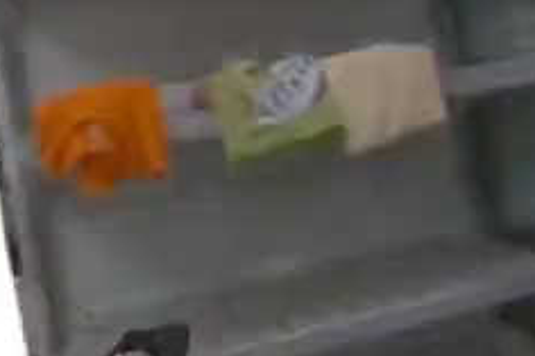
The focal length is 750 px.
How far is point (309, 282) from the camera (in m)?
1.443
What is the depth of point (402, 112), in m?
1.213
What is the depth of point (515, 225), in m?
1.538
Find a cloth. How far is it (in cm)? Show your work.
Position in the image: (100, 123)
Edges: (38, 154), (164, 123)
Apparent size = sqrt((164 - 38)^2 + (154 - 123)^2) = 130 px
True size: about 18.2 cm
Distance = focal length * true size / apparent size = 750 * 18.2 / 130 = 105.0 cm
